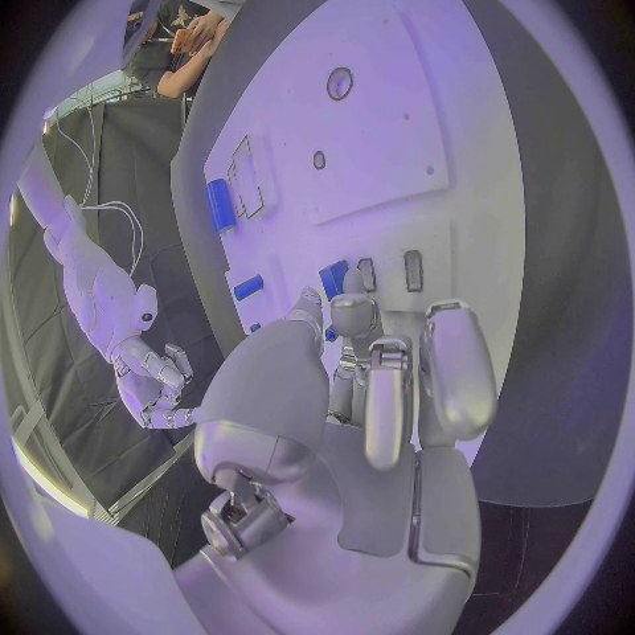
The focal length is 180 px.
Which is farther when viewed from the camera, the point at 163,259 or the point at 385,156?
the point at 163,259

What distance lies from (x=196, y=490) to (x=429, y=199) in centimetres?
116.8

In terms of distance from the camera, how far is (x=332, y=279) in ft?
0.443

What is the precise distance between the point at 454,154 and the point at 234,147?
0.243 meters

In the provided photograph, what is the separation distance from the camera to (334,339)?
0.187 metres

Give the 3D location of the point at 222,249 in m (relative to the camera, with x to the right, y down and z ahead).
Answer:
(-0.187, -0.110, 0.308)

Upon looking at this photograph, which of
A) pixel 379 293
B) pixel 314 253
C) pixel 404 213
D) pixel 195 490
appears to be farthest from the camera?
pixel 195 490

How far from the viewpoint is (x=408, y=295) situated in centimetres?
12.3

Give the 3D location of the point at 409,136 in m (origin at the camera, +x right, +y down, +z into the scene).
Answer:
(0.054, -0.089, 0.080)

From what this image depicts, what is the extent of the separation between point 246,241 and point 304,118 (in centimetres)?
15.9

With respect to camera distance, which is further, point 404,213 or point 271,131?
point 271,131

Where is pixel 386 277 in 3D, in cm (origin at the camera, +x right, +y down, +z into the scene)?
(5.0, -2.6, 12.8)

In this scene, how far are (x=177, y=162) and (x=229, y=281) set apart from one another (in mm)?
355

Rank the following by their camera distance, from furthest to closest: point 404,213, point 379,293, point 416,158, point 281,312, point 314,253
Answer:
point 281,312 > point 314,253 > point 379,293 > point 404,213 > point 416,158

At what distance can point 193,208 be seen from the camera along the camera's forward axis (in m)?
0.338

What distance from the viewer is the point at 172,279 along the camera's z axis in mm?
814

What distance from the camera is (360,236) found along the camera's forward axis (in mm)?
130

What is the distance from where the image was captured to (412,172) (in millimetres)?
88

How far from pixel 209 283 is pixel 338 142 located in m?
0.452

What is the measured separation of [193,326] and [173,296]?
199mm

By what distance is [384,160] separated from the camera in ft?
0.312

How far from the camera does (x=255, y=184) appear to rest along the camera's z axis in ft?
0.518
